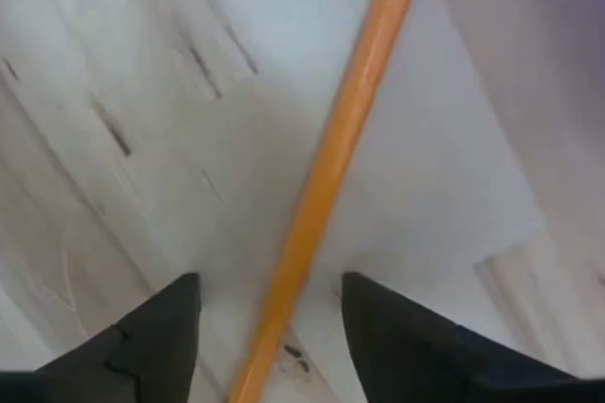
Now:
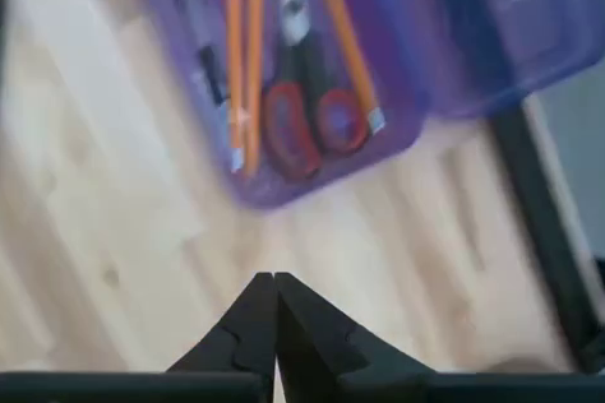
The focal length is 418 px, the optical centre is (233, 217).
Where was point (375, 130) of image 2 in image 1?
out of view
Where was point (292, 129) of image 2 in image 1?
out of view
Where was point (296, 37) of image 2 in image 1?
out of view
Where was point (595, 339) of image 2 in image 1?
out of view
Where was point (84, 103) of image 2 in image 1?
out of view
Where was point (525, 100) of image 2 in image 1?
out of view
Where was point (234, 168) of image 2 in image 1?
out of view
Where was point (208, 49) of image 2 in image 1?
out of view
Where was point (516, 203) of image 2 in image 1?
out of view
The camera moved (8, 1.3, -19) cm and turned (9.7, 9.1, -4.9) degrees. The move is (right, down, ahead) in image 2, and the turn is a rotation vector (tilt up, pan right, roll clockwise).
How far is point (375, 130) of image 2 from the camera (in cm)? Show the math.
In image 1: out of view, so can't triangulate
Depth ≈ 29.3 cm
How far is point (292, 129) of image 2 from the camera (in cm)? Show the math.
In image 1: out of view, so can't triangulate
Depth ≈ 28.5 cm
